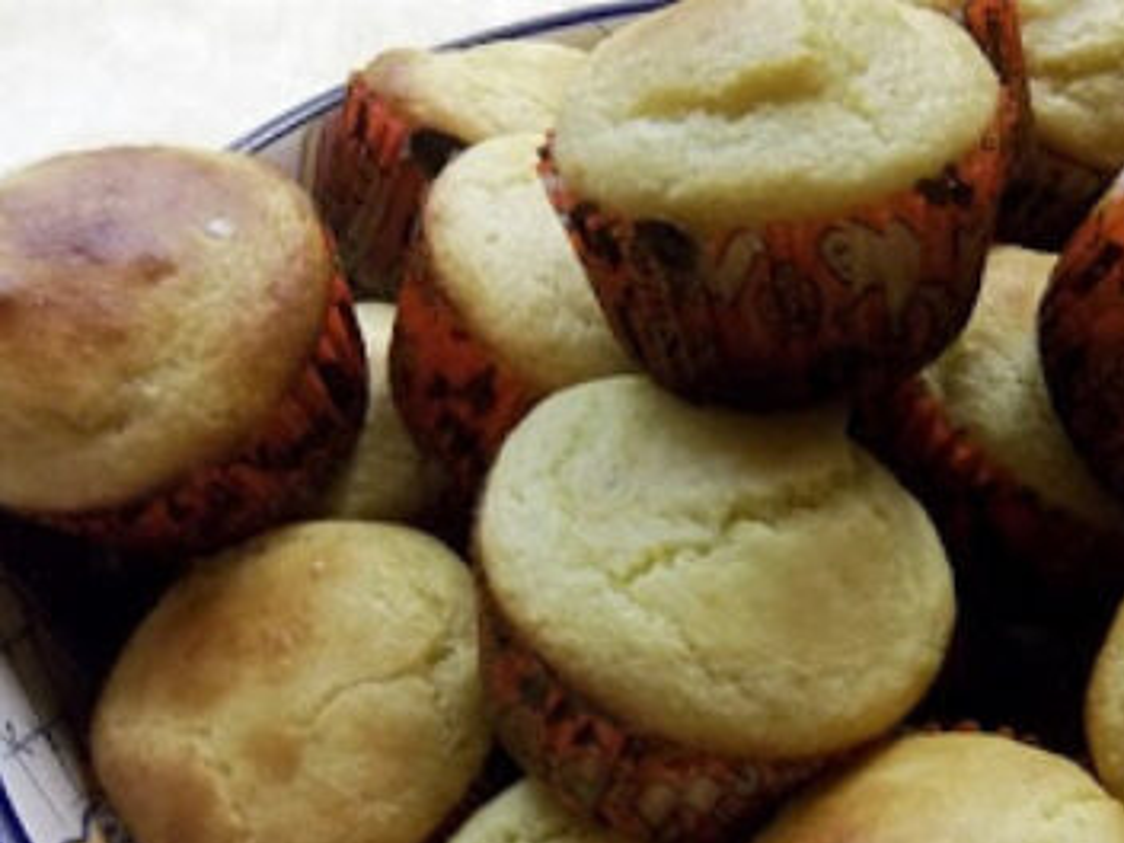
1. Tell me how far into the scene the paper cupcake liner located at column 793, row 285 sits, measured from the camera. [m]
0.417 m
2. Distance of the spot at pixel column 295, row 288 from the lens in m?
0.464 m
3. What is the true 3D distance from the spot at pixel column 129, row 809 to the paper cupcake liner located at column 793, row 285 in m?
0.133 m
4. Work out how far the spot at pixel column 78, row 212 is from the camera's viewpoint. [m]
0.465 m
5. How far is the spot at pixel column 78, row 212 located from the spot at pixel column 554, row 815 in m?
0.127 m
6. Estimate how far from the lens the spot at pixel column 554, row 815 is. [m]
0.437 m
